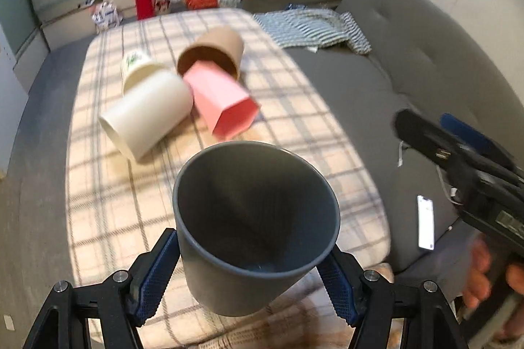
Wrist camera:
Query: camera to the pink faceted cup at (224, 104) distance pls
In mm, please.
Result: about 229 mm
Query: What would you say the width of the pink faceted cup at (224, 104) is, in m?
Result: about 0.058 m
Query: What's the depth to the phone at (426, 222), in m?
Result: about 0.476 m
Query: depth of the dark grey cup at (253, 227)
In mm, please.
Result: about 149 mm
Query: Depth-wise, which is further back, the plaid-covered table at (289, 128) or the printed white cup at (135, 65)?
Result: the plaid-covered table
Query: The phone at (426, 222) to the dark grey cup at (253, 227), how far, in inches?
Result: about 24.5 in
